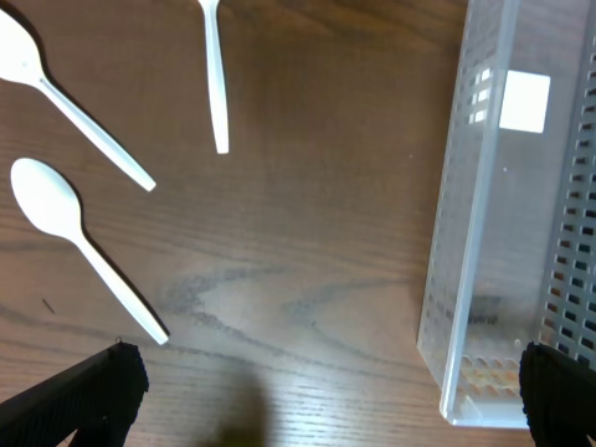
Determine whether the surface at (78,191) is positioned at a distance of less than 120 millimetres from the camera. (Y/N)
N
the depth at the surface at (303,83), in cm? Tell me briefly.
The surface at (303,83) is at a depth of 30.4 centimetres.
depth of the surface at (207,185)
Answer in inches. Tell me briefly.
The surface at (207,185) appears at a camera distance of 12.2 inches.
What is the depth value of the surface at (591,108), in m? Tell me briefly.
The surface at (591,108) is at a depth of 0.298 metres.
